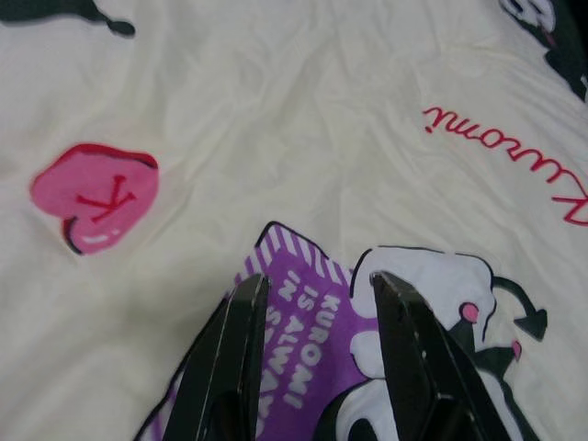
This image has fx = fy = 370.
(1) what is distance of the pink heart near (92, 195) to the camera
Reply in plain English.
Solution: The distance from the camera to the pink heart near (92, 195) is 17 cm.
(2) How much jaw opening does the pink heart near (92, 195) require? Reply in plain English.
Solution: For the pink heart near (92, 195), the width is 5 cm.
